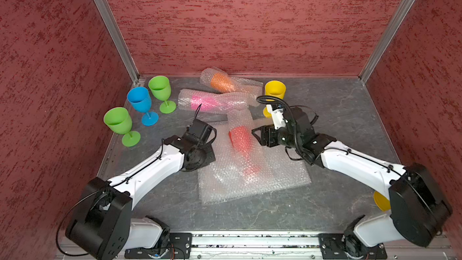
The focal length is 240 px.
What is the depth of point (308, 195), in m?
0.86
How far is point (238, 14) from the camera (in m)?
0.98
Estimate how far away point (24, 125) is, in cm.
62.4
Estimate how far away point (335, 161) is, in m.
0.58
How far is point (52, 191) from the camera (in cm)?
71.8
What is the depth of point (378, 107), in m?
1.16
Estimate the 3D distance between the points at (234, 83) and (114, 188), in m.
0.72
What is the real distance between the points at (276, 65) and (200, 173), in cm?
64.7
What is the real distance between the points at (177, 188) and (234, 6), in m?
0.73
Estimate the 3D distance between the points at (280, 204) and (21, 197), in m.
0.76
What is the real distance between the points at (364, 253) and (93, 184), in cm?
73.9
